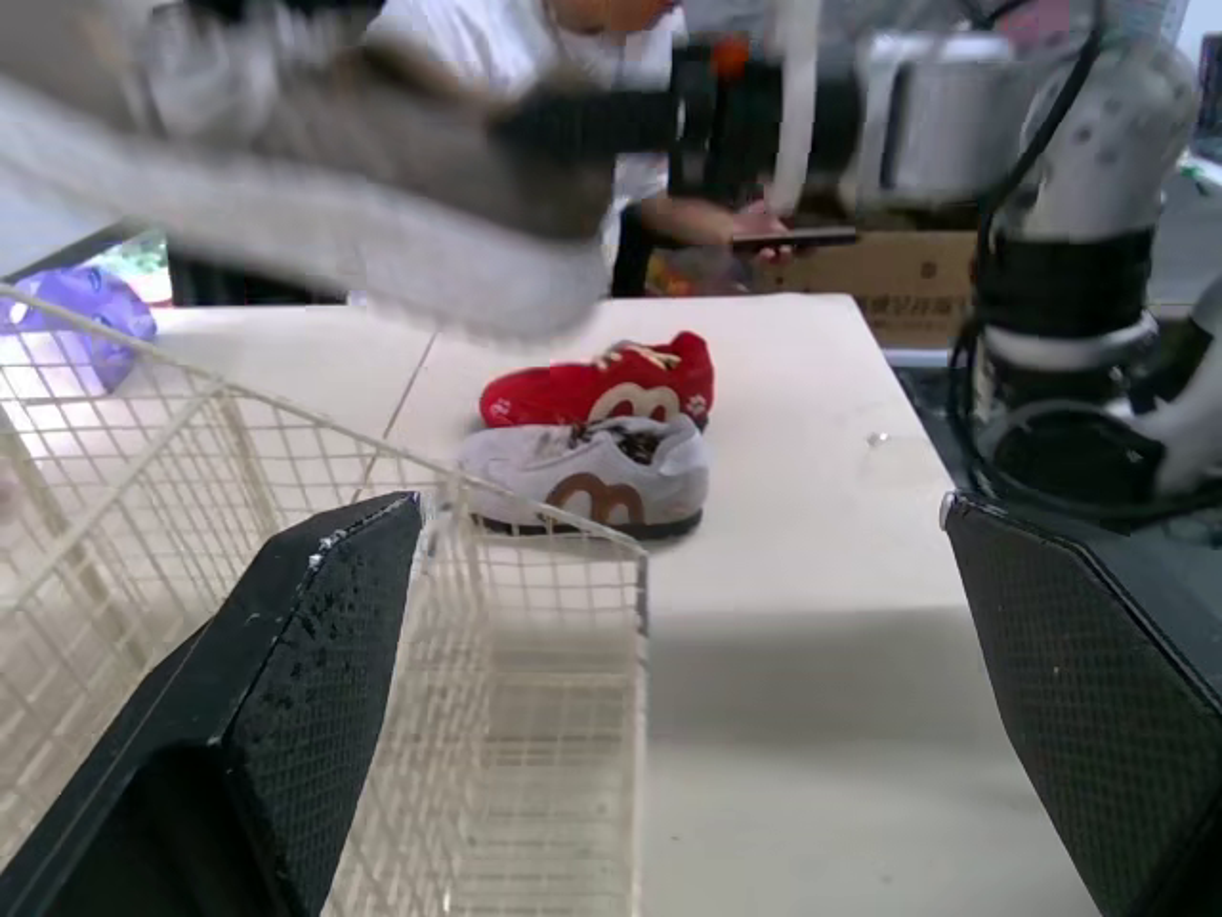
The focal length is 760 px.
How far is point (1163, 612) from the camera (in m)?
0.07
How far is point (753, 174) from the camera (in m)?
0.26
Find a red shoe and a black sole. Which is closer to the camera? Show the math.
Red shoe: pixel (663, 381), depth ≈ 47.8 cm
Black sole: pixel (673, 530), depth ≈ 40.9 cm
Comparison: 40.9 < 47.8
Answer: black sole
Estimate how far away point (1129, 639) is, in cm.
6.5
